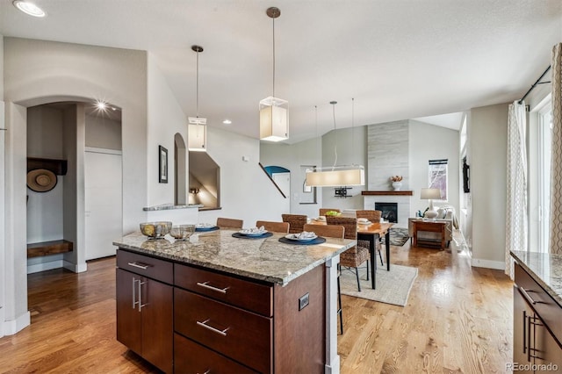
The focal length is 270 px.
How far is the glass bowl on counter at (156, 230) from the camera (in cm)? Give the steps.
Edges: (139, 229), (172, 227)
Real size ≈ 25.4 cm
Size in the image = √((172 - 139)² + (229 - 227)²) = 33 px
Depth = focal length × real size / size in the image = 270 × 25.4 / 33 = 207.8 cm
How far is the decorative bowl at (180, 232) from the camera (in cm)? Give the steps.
Edges: (169, 232), (195, 231)
Real size ≈ 19.9 cm
Size in the image = √((195 - 169)² + (232 - 231)²) = 26 px
Depth = focal length × real size / size in the image = 270 × 19.9 / 26 = 206.7 cm
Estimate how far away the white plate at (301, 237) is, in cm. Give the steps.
Edges: (284, 237), (317, 235)
Real size ≈ 25.1 cm
Size in the image = √((317 - 284)² + (237 - 235)²) = 33 px
Depth = focal length × real size / size in the image = 270 × 25.1 / 33 = 205.4 cm
